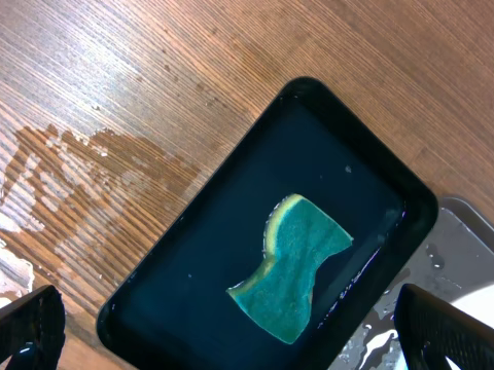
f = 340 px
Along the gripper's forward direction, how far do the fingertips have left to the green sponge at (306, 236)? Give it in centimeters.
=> 16.6 centimeters.
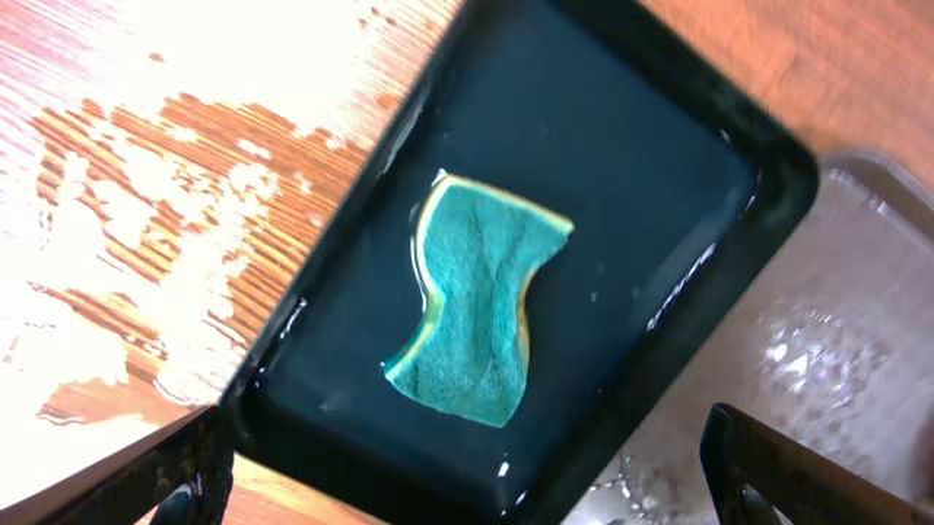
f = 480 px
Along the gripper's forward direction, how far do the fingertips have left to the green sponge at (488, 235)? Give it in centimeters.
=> 13.3 centimeters.
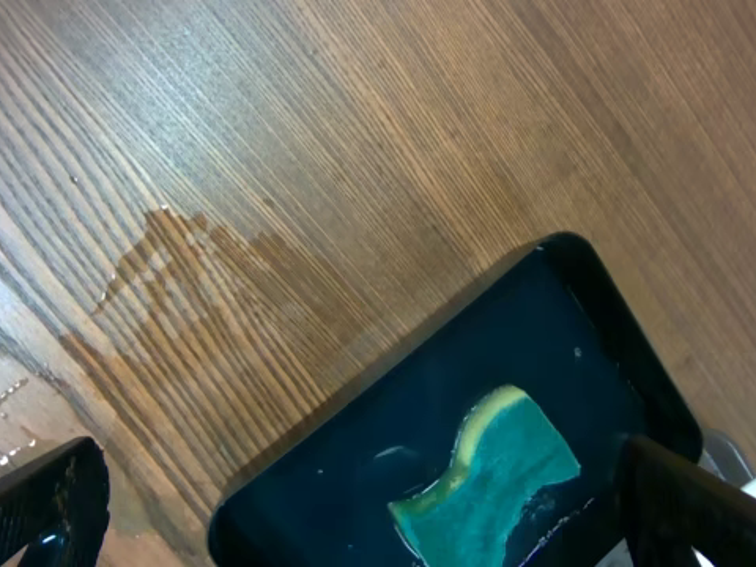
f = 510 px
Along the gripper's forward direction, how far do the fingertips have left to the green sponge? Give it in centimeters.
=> 13.4 centimeters.
